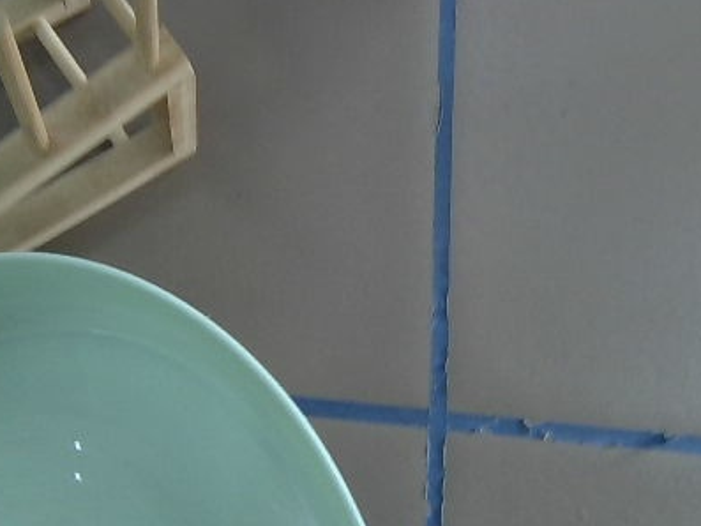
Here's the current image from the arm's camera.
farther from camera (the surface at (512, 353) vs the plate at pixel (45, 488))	surface at (512, 353)
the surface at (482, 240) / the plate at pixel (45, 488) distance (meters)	0.332
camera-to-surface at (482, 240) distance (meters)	0.481
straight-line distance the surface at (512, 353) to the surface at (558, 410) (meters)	0.040
